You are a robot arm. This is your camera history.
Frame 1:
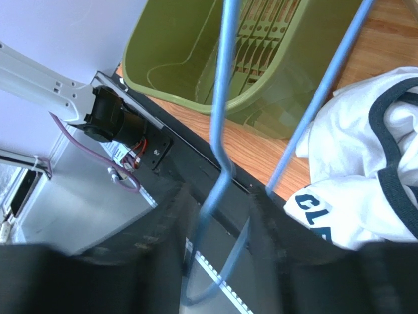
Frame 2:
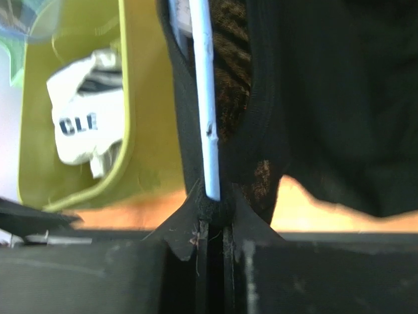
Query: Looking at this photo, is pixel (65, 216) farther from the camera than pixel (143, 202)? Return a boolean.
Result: False
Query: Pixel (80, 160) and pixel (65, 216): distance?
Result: About 242 mm
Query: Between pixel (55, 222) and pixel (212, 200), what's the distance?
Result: About 285 mm
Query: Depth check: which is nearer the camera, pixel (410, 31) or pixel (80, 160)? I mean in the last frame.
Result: Pixel (410, 31)
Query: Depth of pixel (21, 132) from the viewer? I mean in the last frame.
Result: About 552 mm
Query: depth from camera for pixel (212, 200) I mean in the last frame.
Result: About 109 mm
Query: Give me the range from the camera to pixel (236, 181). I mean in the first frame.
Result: About 495 mm
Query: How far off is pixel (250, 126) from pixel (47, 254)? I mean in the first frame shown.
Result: About 373 mm
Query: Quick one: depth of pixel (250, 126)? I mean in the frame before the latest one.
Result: About 398 mm
